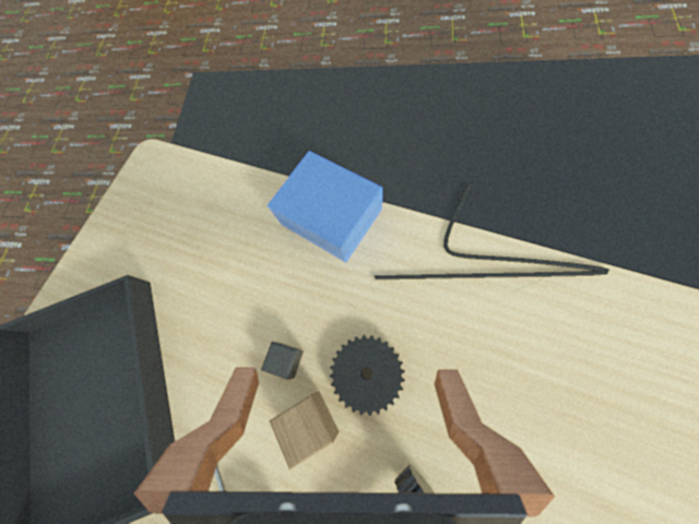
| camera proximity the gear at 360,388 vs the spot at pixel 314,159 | the gear at 360,388 |
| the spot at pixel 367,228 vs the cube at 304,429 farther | the spot at pixel 367,228 |
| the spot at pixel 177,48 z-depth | 50.3 inches |
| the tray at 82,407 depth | 9.0 inches |
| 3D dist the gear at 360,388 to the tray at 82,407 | 8.5 inches |
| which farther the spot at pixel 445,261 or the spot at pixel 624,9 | the spot at pixel 624,9 |
